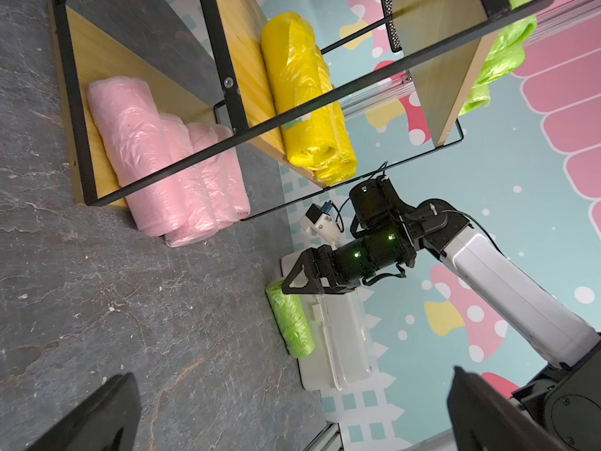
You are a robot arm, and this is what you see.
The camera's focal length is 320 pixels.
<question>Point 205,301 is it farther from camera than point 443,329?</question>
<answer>No.</answer>
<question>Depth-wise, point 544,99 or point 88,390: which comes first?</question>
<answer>Point 88,390, it seems.</answer>
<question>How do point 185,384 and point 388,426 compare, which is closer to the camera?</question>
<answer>The nearer one is point 185,384.</answer>
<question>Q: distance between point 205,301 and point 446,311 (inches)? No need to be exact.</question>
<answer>Straight line: 22 in.</answer>
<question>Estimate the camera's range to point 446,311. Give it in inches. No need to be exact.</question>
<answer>29 in.</answer>
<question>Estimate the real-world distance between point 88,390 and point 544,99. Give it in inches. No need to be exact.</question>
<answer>Around 39 in.</answer>
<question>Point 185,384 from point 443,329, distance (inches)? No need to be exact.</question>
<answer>Estimated: 23 in.</answer>
